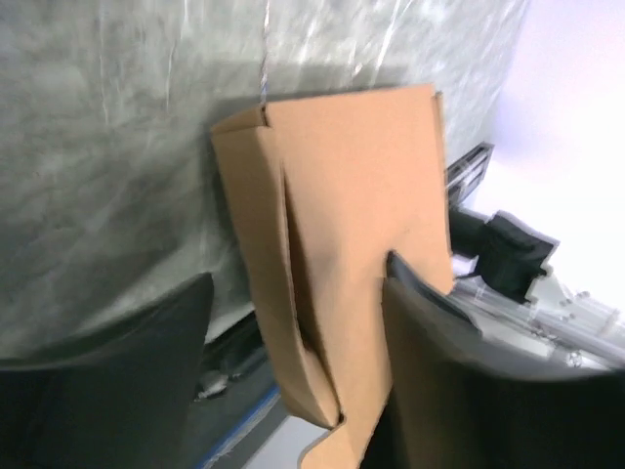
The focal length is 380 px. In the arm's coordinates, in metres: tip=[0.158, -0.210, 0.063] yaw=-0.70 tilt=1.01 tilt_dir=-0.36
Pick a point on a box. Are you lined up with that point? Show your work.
Box: pixel (333, 178)
Where the gripper would land if lowered straight down: (278, 274)
Offset right in the picture ~ 0.042 m
Offset up in the picture ~ 0.025 m
Picture right, in the arm's axes = (cos(yaw), sin(yaw)) = (cos(-0.70), sin(-0.70)) = (0.765, -0.644)
Picture up, in the arm's axes = (-sin(yaw), cos(yaw)) = (0.644, 0.765)
Move = offset right * picture right + offset up * picture up = 0.042 * (0.765, -0.644) + 0.025 * (0.644, 0.765) = (0.048, -0.008) m
Target = tip + move = (0.158, -0.210) + (0.048, -0.008) = (0.206, -0.218) m
Distance to move = sqrt(0.048**2 + (-0.008)**2) = 0.049 m
Lined up (within 0.02 m)? 0.049 >= 0.02, so no
